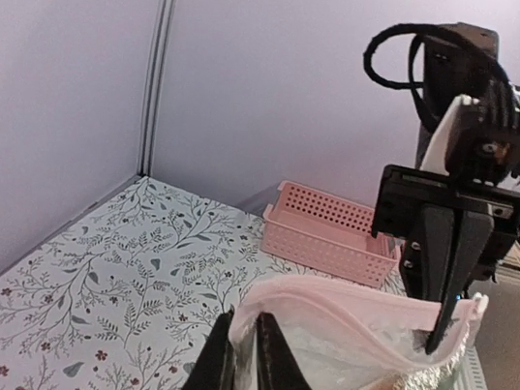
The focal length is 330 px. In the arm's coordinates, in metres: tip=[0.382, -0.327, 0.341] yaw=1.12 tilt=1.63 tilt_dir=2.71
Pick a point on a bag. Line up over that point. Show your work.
Bag: at (369, 344)
Spot straight below the gripper: (246, 325)
Error right in the image ≈ 0.060 m
Error up in the image ≈ 0.014 m (as if seen from straight overhead; perspective puts the point's pixel below the landing spot)
Image right, in the arm's axes = (cos(yaw), sin(yaw)) = (cos(1.12), sin(1.12)) = (0.436, 0.900)
Image up, in the arm's axes = (-sin(yaw), cos(yaw)) = (-0.900, 0.436)
Move = error right × image right + error up × image up = 0.060 × (0.436, 0.900) + 0.014 × (-0.900, 0.436) = (0.014, 0.060) m
Target = tip + move = (0.382, -0.327) + (0.014, 0.060) = (0.396, -0.267) m
Distance to move = √(0.014² + 0.060²) = 0.062 m
Already lined up (within 0.02 m)? 0.062 ≥ 0.02, so no
